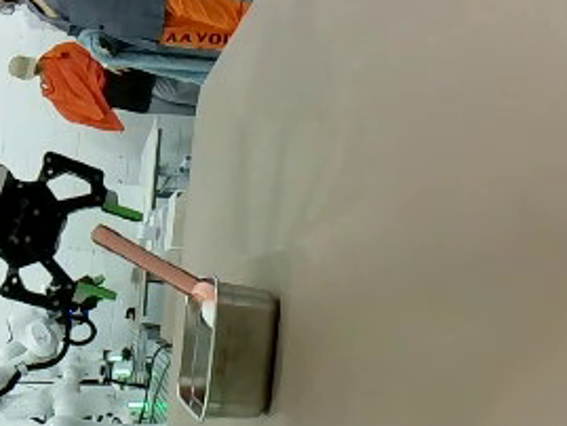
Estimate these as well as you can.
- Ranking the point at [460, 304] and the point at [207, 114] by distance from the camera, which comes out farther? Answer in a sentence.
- Of the point at [460, 304] and the point at [207, 114], the one sitting further away is the point at [207, 114].
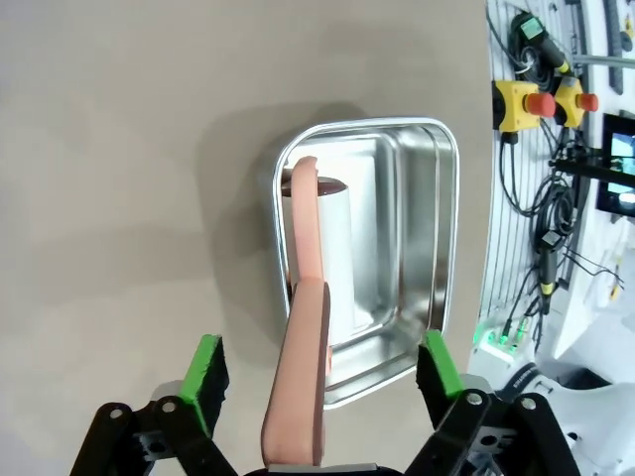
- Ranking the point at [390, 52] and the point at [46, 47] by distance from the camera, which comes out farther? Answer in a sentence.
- Of the point at [390, 52] and the point at [46, 47], the one sitting further away is the point at [390, 52].
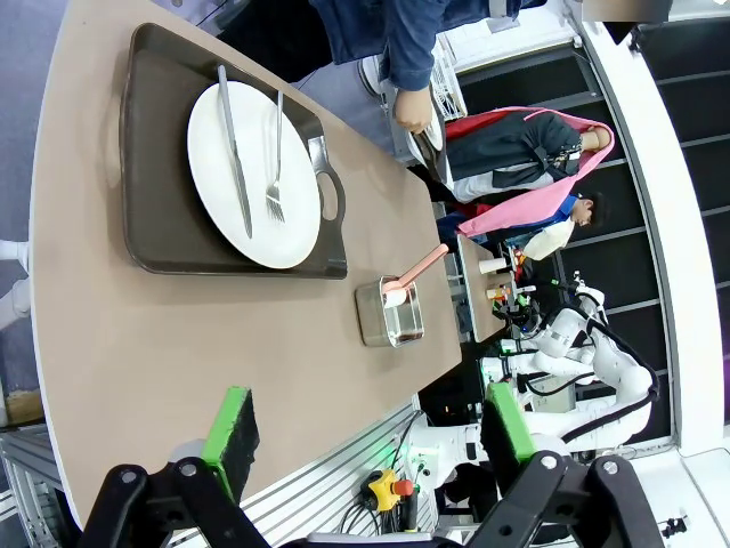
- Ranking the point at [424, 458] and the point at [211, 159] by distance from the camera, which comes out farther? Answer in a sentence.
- Of the point at [424, 458] and the point at [211, 159], the one sitting further away is the point at [424, 458].
